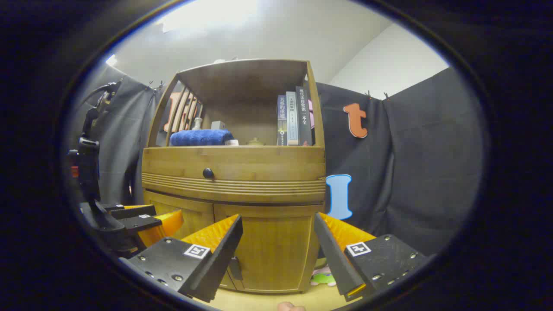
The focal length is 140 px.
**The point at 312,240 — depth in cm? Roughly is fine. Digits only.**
30

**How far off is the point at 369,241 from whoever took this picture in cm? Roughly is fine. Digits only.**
7

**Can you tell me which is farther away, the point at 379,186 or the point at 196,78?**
point at 379,186

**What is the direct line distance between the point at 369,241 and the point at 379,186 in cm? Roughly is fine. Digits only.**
92

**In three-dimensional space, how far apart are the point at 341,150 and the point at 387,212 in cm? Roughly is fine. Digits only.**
66

